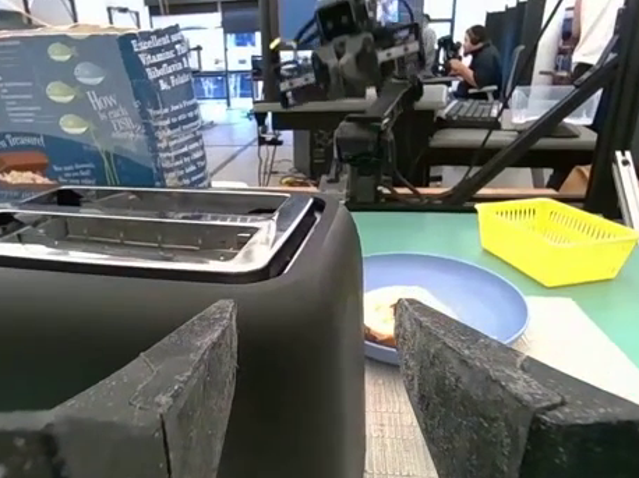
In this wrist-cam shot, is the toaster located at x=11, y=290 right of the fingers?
No
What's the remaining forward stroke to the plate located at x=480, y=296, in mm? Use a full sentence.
In the pointing direction, the distance still to close between the jaws and the plate located at x=480, y=296 is 310 mm.
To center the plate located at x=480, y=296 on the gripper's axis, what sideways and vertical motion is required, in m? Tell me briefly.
Move 0.185 m right and 0.147 m down.
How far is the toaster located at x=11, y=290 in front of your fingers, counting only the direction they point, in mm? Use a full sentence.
Only counting the approach direction, the toaster located at x=11, y=290 is forward of the fingertip plane by 46 mm.
